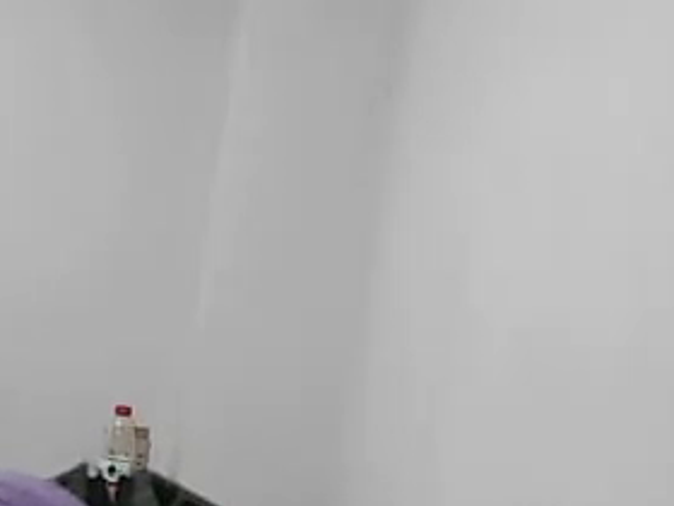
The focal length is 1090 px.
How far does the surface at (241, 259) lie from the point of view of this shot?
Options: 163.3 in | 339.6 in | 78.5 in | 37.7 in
78.5 in
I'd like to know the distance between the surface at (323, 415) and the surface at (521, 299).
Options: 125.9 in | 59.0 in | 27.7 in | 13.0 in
27.7 in
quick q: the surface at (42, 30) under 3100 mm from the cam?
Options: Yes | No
Yes
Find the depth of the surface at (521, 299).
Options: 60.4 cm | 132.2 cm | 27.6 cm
132.2 cm
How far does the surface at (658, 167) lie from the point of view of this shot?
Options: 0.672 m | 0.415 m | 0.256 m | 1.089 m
1.089 m
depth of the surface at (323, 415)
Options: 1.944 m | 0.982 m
1.944 m
